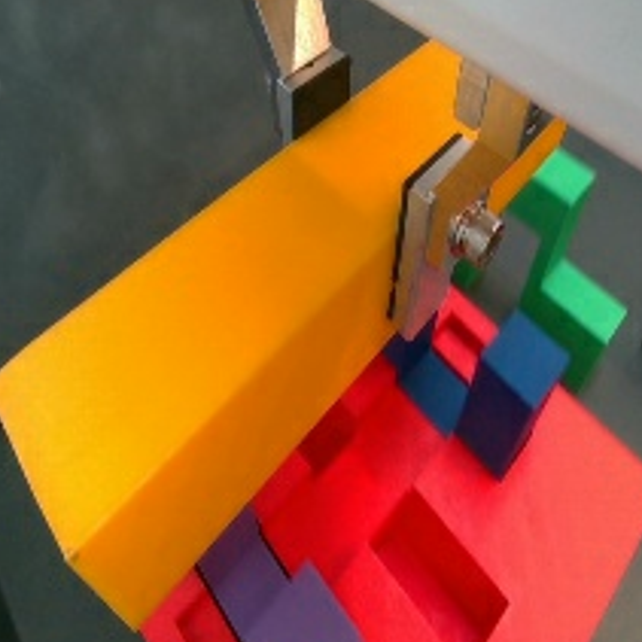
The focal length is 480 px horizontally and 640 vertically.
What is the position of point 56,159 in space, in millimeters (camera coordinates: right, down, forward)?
(-184, -84, 337)

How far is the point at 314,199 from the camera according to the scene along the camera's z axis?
0.122 metres

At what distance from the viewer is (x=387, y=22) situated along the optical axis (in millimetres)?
474

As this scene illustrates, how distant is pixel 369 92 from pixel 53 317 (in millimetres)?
284

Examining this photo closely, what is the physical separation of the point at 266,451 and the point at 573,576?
0.186 metres

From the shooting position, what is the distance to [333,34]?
0.444m

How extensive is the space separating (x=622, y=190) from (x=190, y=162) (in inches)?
15.19

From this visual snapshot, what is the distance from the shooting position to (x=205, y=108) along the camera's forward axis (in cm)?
38.8

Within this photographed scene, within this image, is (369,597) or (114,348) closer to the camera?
(114,348)

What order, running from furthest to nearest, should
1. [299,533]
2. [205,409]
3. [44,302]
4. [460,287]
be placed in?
[460,287] > [44,302] > [299,533] > [205,409]

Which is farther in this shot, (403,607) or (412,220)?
(403,607)

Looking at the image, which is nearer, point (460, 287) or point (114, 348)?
point (114, 348)

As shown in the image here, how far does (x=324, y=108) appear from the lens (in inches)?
5.34

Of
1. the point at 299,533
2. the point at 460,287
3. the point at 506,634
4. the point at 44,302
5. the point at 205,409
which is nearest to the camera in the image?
the point at 205,409

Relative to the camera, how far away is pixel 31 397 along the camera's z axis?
0.301 feet

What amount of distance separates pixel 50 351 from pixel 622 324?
1.286 feet

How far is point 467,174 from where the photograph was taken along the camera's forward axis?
106mm

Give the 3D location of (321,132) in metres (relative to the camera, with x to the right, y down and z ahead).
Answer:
(0.000, -0.039, 0.134)

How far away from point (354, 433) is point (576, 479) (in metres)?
0.120

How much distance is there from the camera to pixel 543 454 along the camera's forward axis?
9.88 inches

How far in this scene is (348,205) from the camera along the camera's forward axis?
0.121 m

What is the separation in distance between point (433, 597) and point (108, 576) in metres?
0.223

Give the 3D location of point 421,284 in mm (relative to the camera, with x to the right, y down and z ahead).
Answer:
(25, -7, 120)
